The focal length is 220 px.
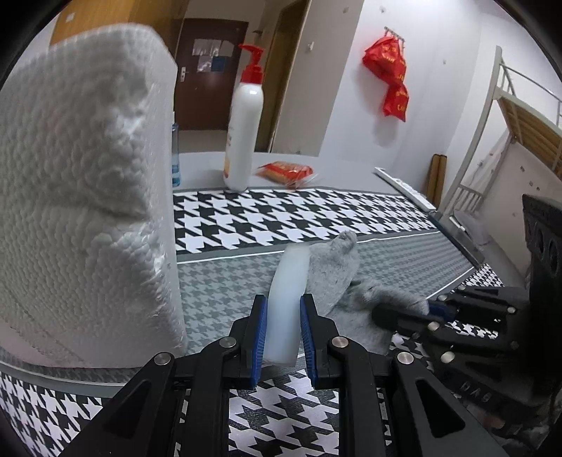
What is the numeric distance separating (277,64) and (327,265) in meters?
2.722

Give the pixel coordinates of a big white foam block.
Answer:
[81,196]

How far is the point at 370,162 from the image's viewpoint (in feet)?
4.861

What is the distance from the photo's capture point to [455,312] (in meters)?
0.119

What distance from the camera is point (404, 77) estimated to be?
1.010 metres

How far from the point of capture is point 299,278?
0.135 meters

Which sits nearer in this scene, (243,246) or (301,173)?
(243,246)

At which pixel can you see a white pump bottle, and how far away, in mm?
[243,133], 232 mm

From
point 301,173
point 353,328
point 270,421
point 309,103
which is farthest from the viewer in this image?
point 309,103

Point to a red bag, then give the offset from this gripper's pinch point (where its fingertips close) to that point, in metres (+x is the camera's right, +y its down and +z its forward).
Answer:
(390, 73), offset (0.666, -1.092, 0.767)

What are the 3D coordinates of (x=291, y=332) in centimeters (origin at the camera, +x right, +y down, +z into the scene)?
(0.5, 4.8, 11.1)

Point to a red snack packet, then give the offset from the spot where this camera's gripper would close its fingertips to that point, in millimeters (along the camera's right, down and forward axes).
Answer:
(286, 172), offset (6, -145, 191)

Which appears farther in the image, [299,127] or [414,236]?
[299,127]

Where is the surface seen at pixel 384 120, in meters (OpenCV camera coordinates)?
(0.733, -0.894, 1.242)

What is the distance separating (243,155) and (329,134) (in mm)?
1186

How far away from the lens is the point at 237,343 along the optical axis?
7.7 cm

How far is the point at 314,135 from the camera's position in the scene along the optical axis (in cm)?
133.0

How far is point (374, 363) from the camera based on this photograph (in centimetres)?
6.6

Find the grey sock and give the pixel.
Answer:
(334, 270)

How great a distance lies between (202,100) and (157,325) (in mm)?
3774

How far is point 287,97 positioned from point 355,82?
79.4 centimetres

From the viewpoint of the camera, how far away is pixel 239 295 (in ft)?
0.550
